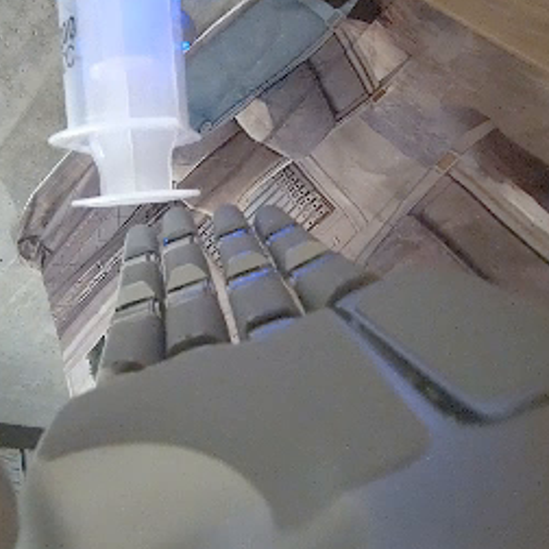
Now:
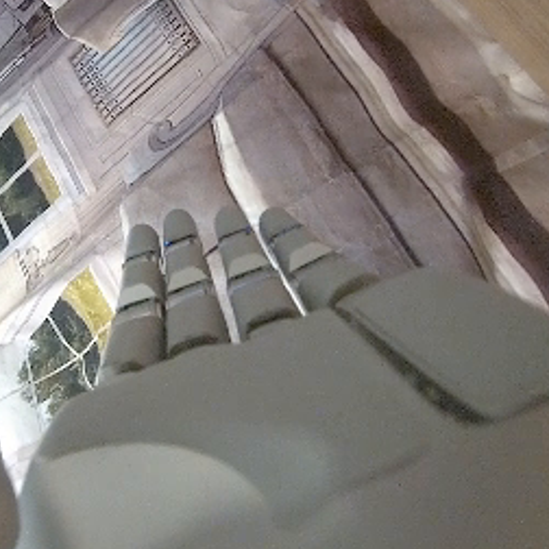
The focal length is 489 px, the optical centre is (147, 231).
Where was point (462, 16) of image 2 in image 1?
out of view
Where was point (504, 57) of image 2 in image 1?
out of view
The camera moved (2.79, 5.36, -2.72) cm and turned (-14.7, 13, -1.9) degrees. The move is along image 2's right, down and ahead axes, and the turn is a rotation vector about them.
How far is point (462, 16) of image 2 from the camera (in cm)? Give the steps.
In image 1: out of view, so can't triangulate
Estimated depth ≈ 52.7 cm
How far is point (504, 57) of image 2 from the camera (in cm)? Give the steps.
In image 1: out of view, so can't triangulate
Estimated depth ≈ 50.3 cm
